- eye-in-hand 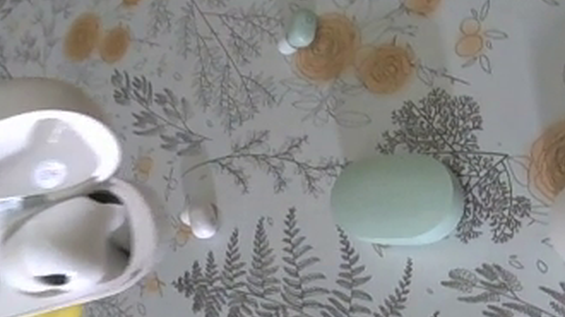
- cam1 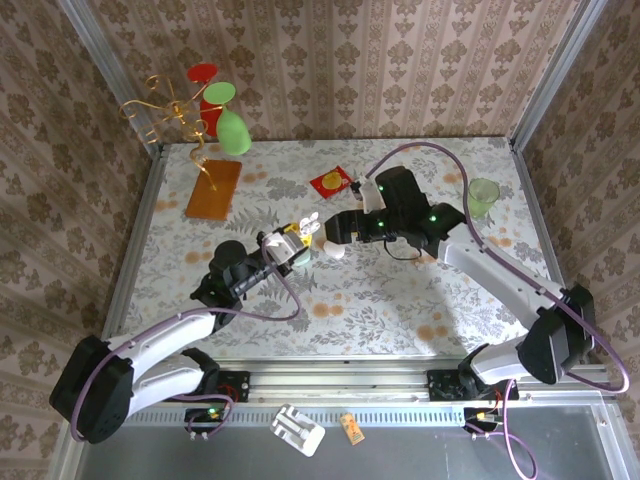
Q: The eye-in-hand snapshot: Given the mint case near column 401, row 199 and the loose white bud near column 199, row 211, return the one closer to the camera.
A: Looks like the mint case.
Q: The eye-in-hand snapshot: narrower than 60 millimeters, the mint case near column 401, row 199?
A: yep
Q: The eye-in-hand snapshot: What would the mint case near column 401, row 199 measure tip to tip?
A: close to 60 millimeters
